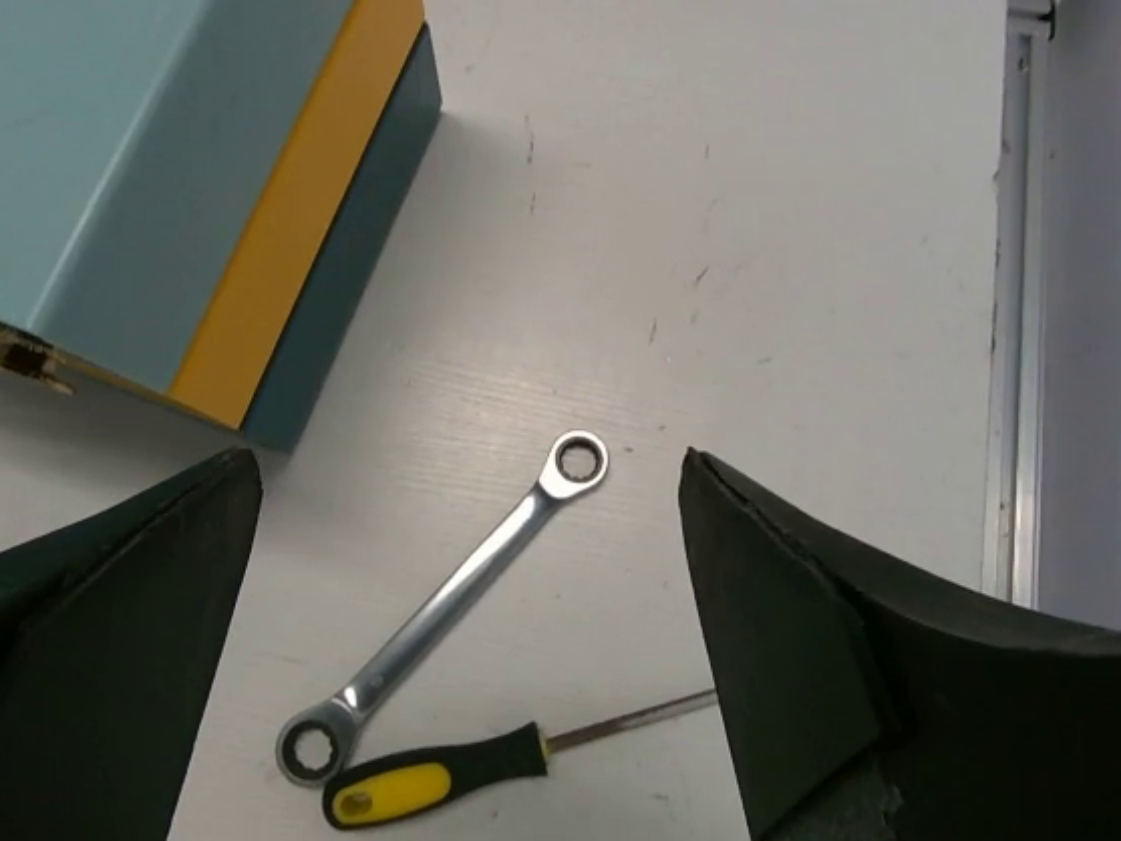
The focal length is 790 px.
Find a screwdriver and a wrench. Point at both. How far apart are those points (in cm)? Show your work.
Screwdriver: at (391, 789), depth ≈ 36.7 cm
Wrench: at (343, 715), depth ≈ 39.8 cm
Gap in the image plane ≈ 3.6 cm
Depth gap = 39.8 - 36.7 = 3.1 cm
Total distance = sqrt(gap in the image plane^2 + depth gap^2) = sqrt(3.6^2 + 3.1^2) = 4.8 cm
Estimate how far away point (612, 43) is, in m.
0.493
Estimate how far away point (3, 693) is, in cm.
7.4
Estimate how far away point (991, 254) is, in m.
0.451
